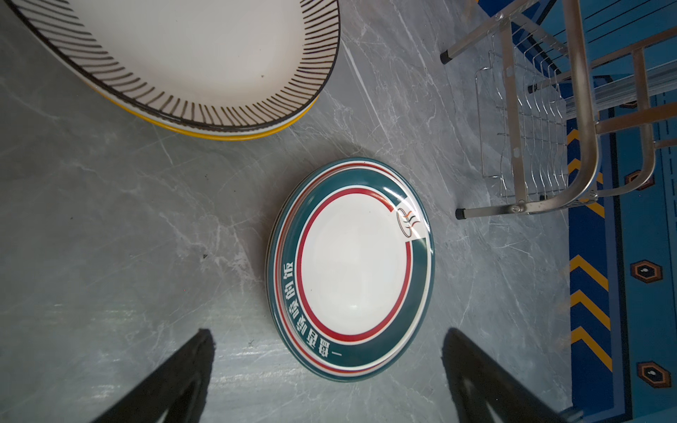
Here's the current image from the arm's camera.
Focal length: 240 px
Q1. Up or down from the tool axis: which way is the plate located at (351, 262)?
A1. The gripper should go down.

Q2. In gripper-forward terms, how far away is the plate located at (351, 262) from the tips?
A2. 5 inches from the fingertips.

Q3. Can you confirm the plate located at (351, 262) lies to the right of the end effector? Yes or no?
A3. Yes

